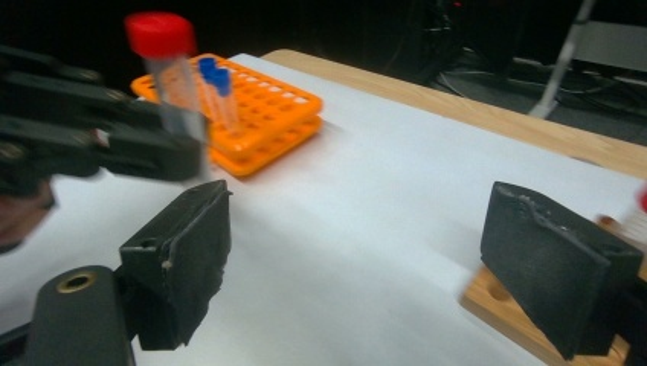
i need the depth for the held tube at (179,84)
Answer in mm. -> approx. 136mm
What's the distance to the spot at (501,72) from the camera position in mm? -> approx. 1550mm
How far back from the lens is the spot at (632,266) in mm? -> approx. 57mm
Report the depth value at the spot at (617,202). Answer in mm. -> approx. 288mm
What's the camera depth reading for the spot at (136,87) in mm? -> approx. 427mm
Roughly how far is the spot at (632,266) from the spot at (501,72) in the actual scene in mm? -> approx. 1768mm
camera-to-spot at (545,179) minus camera-to-spot at (576,227) in mm? -> approx. 250mm
what is distance of the spot at (498,171) to the camera
Answer in mm. -> approx. 328mm
